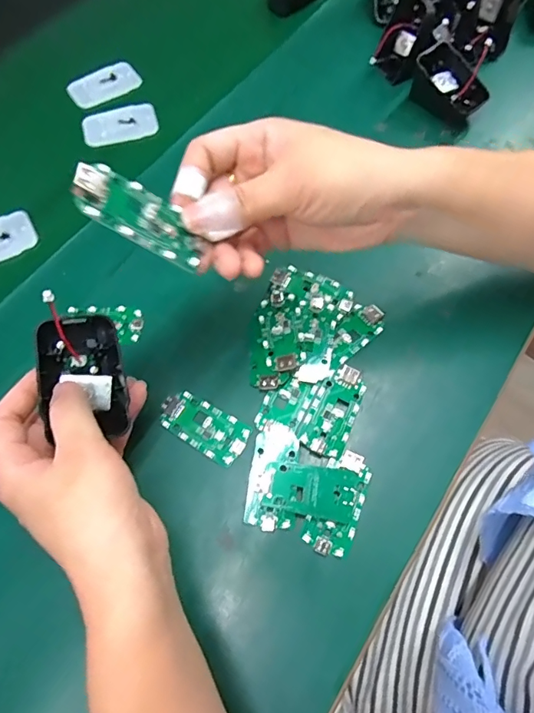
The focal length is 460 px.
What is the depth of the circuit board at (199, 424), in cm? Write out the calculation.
Opposite edges: (165, 399), (242, 453)
Actual size ≈ 6.4 cm
Size in the image = sqrt((242 - 165)^2 + (453 - 399)^2) = 94 px
Depth = focal length * actual size / size in the image = 460 * 6.4 / 94 = 31.3 cm
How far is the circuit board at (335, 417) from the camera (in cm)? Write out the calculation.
Opposite edges: (348, 365), (318, 455)
Actual size ≈ 6.5 cm
Size in the image = sqrt((348 - 318)^2 + (455 - 365)^2) = 95 px
Depth = focal length * actual size / size in the image = 460 * 6.5 / 95 = 31.5 cm
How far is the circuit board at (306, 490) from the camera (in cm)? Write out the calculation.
Opposite edges: (272, 477), (361, 492)
Actual size ≈ 5.8 cm
Size in the image = sqrt((361 - 272)^2 + (492 - 477)^2) = 90 px
Depth = focal length * actual size / size in the image = 460 * 5.8 / 90 = 29.6 cm
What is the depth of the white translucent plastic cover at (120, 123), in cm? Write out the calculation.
Opposite edges: (82, 132), (157, 118)
Actual size ≈ 7.3 cm
Size in the image = sqrt((157 - 82)^2 + (132 - 118)^2) = 76 px
Depth = focal length * actual size / size in the image = 460 * 7.3 / 76 = 44.2 cm
